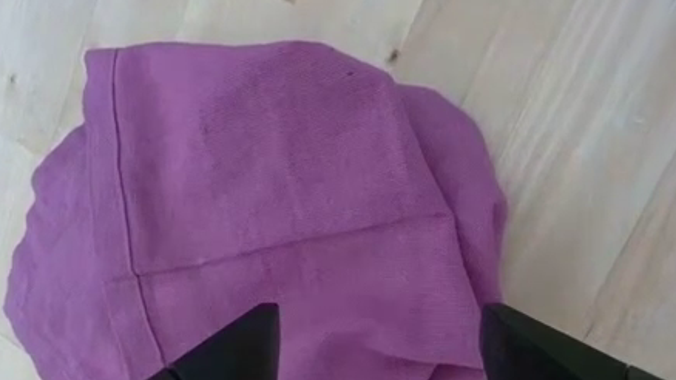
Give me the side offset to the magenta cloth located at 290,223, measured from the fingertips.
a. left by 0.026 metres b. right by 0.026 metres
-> a.
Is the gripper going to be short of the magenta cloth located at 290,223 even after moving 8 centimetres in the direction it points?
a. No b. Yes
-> a.
